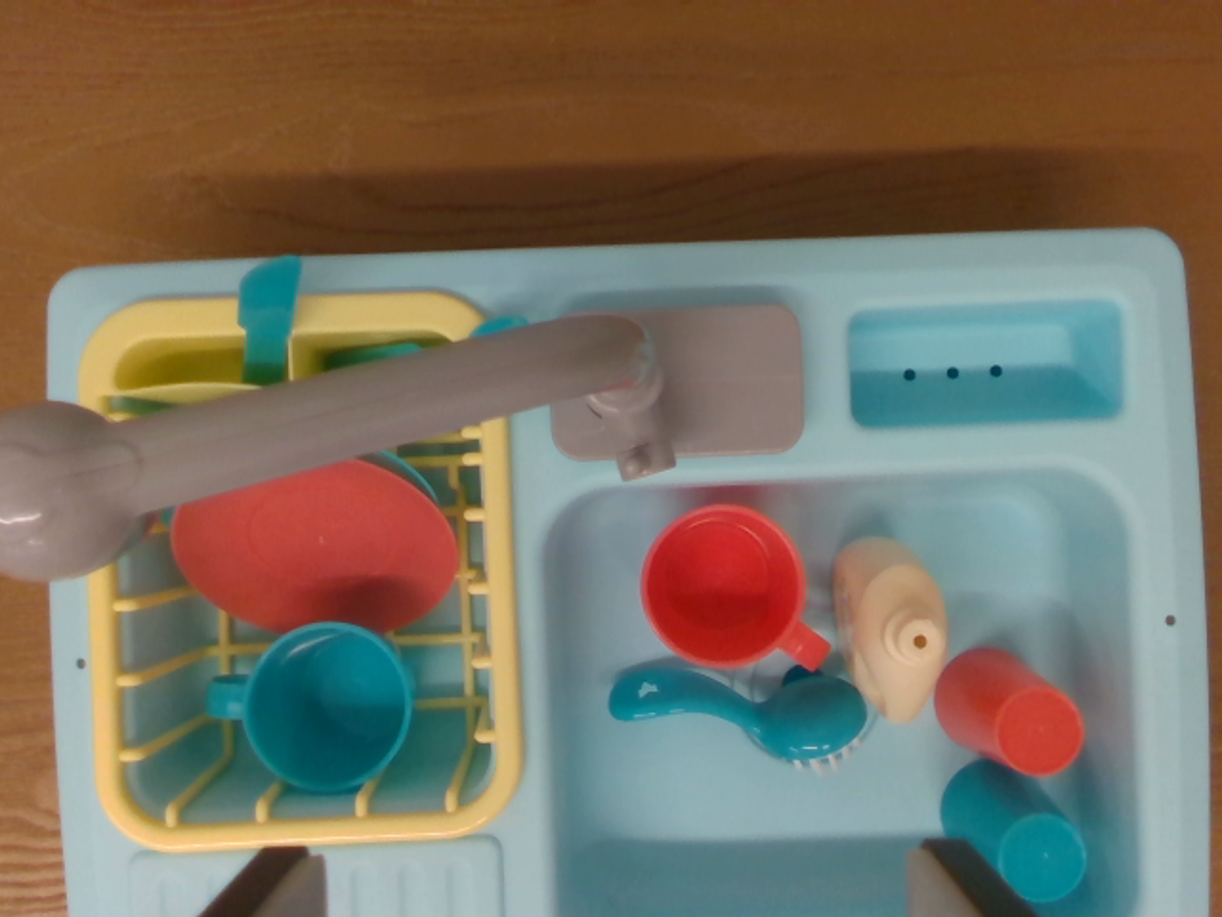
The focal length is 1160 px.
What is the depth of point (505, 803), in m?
0.396
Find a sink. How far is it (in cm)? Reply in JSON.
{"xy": [592, 574], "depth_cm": 45.4}
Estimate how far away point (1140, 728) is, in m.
0.403
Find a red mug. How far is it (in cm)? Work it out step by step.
Location: (724, 585)
Opposite edges: (642, 585), (804, 588)
Span in pixels = sqrt((804 - 642)^2 + (588 - 585)^2) = 162 px
True span: about 5.8 cm
Depth = focal length * true span / span in pixels = 1160 * 5.8 / 162 = 41.5 cm
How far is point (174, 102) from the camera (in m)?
0.504
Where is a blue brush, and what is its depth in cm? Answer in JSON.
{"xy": [749, 707], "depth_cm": 44.1}
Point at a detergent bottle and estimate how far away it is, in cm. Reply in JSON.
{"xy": [890, 625], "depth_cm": 37.0}
